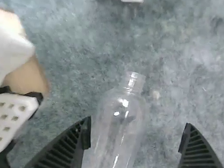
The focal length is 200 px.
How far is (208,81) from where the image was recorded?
18.4 centimetres

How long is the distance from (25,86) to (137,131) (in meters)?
0.102

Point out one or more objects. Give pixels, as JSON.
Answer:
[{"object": "clear bottle", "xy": [117, 139]}]

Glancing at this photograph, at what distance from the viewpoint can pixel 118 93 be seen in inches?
7.14

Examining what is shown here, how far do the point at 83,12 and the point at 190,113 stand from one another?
0.133 metres

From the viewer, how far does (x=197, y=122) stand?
0.601ft

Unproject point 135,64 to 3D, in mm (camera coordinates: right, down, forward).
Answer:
(22, -18, 182)

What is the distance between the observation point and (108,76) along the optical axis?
0.596ft

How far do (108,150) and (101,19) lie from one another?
118 mm

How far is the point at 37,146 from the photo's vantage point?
18.0 centimetres

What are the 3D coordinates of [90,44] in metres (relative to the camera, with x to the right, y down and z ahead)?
(-0.019, -0.035, 0.181)

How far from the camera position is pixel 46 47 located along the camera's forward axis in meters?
0.180

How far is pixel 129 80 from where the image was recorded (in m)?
0.182

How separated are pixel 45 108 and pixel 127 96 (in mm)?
74

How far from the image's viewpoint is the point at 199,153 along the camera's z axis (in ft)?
0.315
